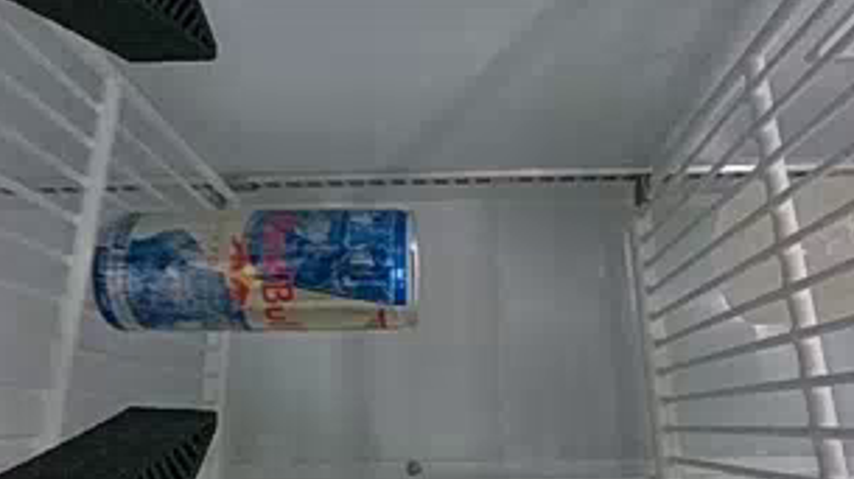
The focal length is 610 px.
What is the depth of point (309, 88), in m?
0.298
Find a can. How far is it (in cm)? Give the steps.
Pixel: (259, 267)
Endpoints: (93, 270), (415, 270)
Size in the image = 415 - 93 = 322 px
True size ~ 13.2 cm
Distance from the camera = focal length * true size / size in the image = 610 * 13.2 / 322 = 25.0 cm
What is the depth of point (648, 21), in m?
0.252
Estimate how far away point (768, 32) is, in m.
0.239
